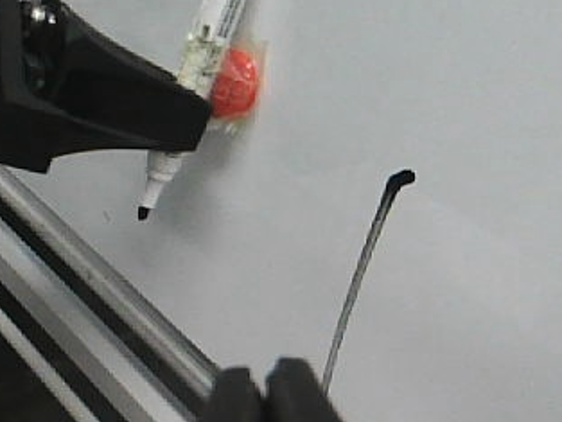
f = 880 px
Estimate the camera's range to pixel (17, 345).
[A] 34.0 centimetres
[B] 55.4 centimetres
[B]
How far does pixel (78, 4) lie from the point of view of this shot?
[A] 87.6 centimetres
[B] 42.6 centimetres
[B]
What depth would a depth sensor at the camera report for pixel (205, 212)?
[A] 13.1 centimetres
[B] 22.6 centimetres
[C] 39.0 centimetres
[D] 67.1 centimetres
[C]
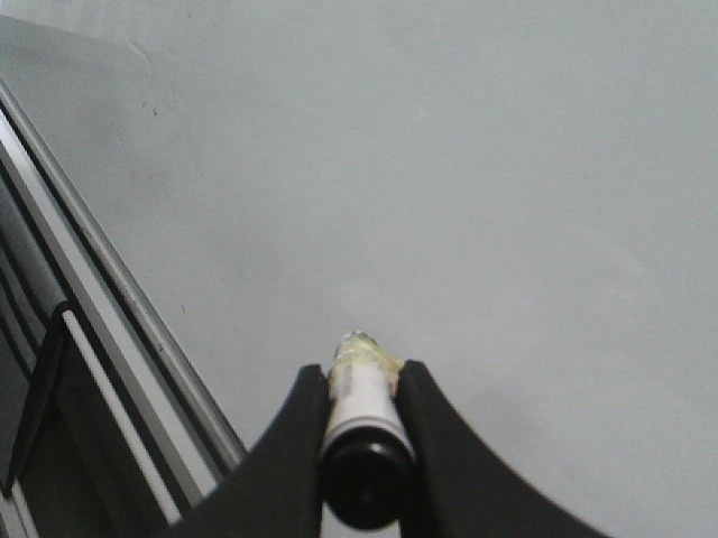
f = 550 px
Estimate the camera's range to pixel (659, 120).
[A] 11.6 centimetres
[B] 18.4 centimetres
[B]
How far does pixel (565, 490) lie from the point of view of this shot?
[A] 21.0 centimetres
[B] 11.7 centimetres
[A]
What depth would a depth sensor at the camera report for pixel (325, 54)?
[A] 53.2 centimetres
[B] 100.8 centimetres
[C] 191.3 centimetres
[D] 28.0 centimetres
[D]
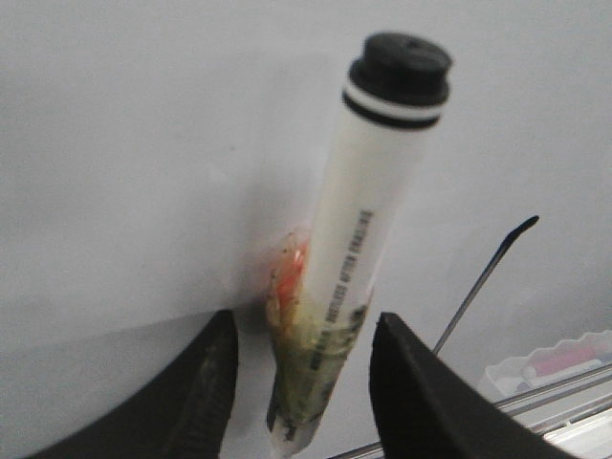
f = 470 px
Estimate the camera's range to pixel (329, 433).
[A] 20.1 centimetres
[B] 10.4 centimetres
[A]
How far does pixel (469, 132) lie from the point of view of this shot?
[A] 2.9 centimetres
[B] 22.1 centimetres
[C] 11.3 centimetres
[D] 5.8 centimetres
[C]
What depth would a depth sensor at the camera report for pixel (134, 152)?
[A] 14.4 centimetres
[B] 2.7 centimetres
[C] 4.7 centimetres
[D] 8.2 centimetres
[D]
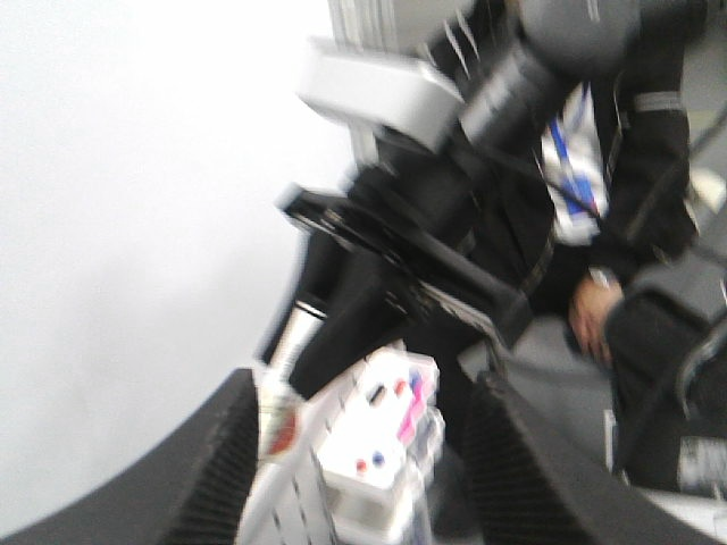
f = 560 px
Estimate the camera's range to pixel (174, 228).
[A] 81.6 centimetres
[B] 39.0 centimetres
[C] 18.6 centimetres
[B]
How far does pixel (237, 227) lie from the point of view of this shot?
[A] 45.8 centimetres
[B] 22.5 centimetres
[C] 11.1 centimetres
[D] 5.5 centimetres
[A]
What depth would a depth sensor at the camera report for pixel (289, 443)?
[A] 28.0 centimetres
[B] 19.6 centimetres
[C] 13.7 centimetres
[A]
